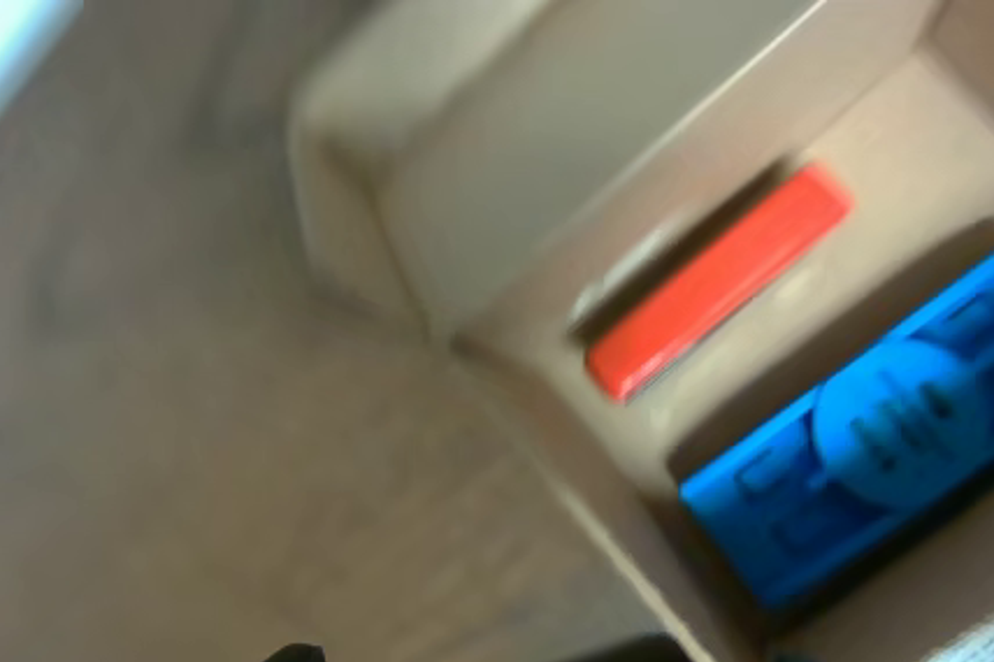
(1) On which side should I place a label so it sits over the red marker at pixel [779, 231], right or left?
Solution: right
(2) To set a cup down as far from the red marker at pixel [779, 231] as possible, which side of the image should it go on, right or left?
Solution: left
